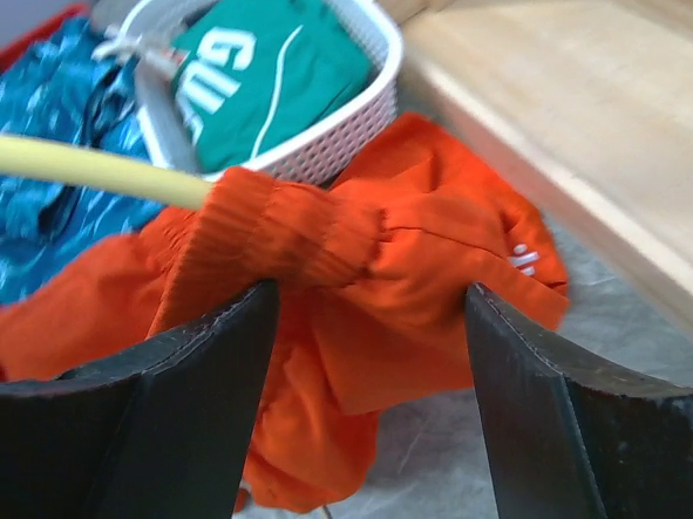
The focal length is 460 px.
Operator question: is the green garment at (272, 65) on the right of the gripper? no
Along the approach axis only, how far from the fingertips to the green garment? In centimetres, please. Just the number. 34.6
